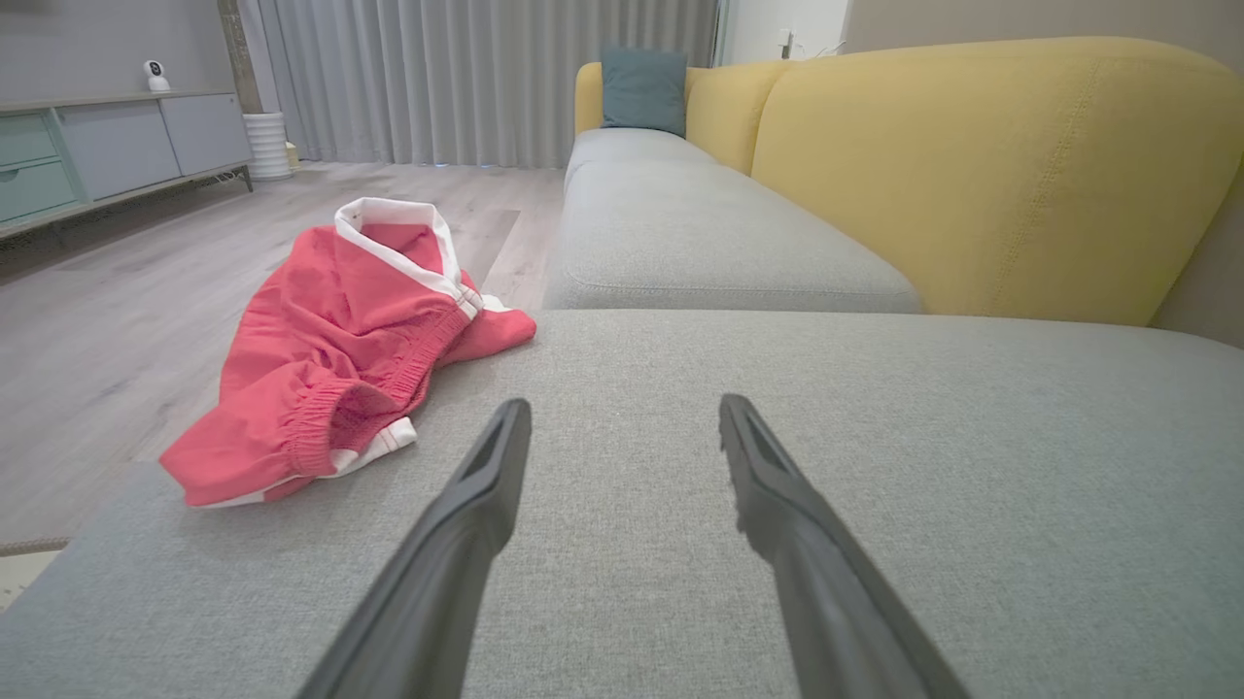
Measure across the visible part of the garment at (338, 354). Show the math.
Actual span ≈ 22.4 cm
Edges: (183, 490), (455, 252)
Span in pixels = √((455 - 183)² + (490 - 252)²) = 361 px
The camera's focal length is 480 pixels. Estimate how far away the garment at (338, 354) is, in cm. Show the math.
Distance = focal length · actual span / span in pixels = 480 · 22.4 / 361 = 29.8 cm
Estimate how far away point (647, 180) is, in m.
1.151
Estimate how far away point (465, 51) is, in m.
3.166
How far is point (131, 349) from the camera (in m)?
1.096
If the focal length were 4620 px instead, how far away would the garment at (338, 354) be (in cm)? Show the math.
Distance = focal length · actual span / span in pixels = 4620 · 22.4 / 361 = 286.7 cm
